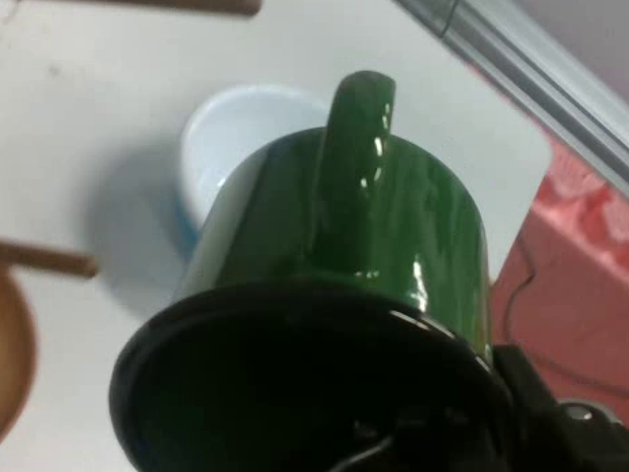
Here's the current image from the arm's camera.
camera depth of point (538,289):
121.5 centimetres
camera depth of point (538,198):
111.1 centimetres
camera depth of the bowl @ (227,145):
51.1 centimetres
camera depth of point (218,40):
61.3 centimetres
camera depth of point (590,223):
110.8 centimetres
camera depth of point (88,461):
42.4 centimetres
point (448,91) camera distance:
71.3 centimetres
